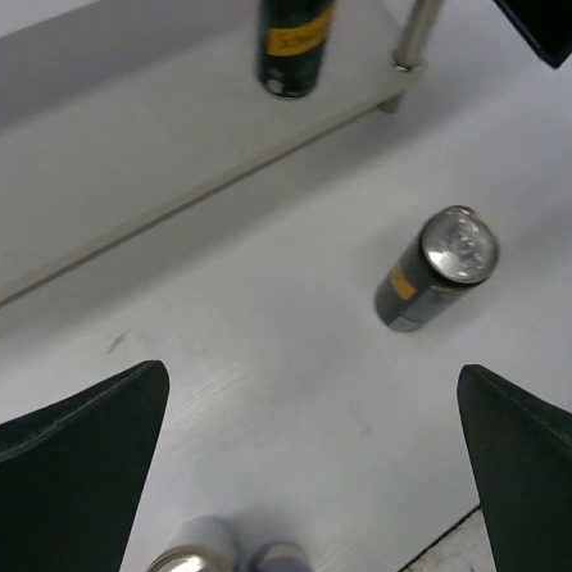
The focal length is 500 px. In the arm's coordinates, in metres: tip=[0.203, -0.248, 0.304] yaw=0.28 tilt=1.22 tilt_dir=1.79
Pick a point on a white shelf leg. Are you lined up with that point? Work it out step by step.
White shelf leg: pixel (408, 57)
Going straight down, the gripper lands at: (267, 444)
Gap right in the picture ≈ 0.102 m
Gap up in the picture ≈ 0.326 m
Picture right, in the arm's axes = (cos(yaw), sin(yaw)) = (cos(0.28), sin(0.28)) = (0.961, 0.276)
Picture up, in the arm's axes = (-sin(yaw), cos(yaw)) = (-0.276, 0.961)
Move = gap right * picture right + gap up * picture up = 0.102 * (0.961, 0.276) + 0.326 * (-0.276, 0.961) = (0.008, 0.341) m
New position = tip + move = (0.203, -0.248) + (0.008, 0.341) = (0.211, 0.093) m
Distance to move = sqrt(0.008^2 + 0.341^2) = 0.341 m
Lined up (within 0.02 m)? 0.341 >= 0.02, so no
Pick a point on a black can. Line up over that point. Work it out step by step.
Black can: pixel (294, 26)
Going straight down, the gripper lands at: (267, 444)
Gap right in the picture ≈ -0.003 m
Gap up in the picture ≈ 0.272 m
Picture right, in the arm's axes = (cos(yaw), sin(yaw)) = (cos(0.28), sin(0.28)) = (0.961, 0.276)
Picture up, in the arm's axes = (-sin(yaw), cos(yaw)) = (-0.276, 0.961)
Move = gap right * picture right + gap up * picture up = -0.003 * (0.961, 0.276) + 0.272 * (-0.276, 0.961) = (-0.078, 0.261) m
New position = tip + move = (0.203, -0.248) + (-0.078, 0.261) = (0.125, 0.013) m
Distance to move = sqrt((-0.078)^2 + 0.261^2) = 0.272 m
Lined up before the move (within 0.02 m)? 0.272 >= 0.02, so no
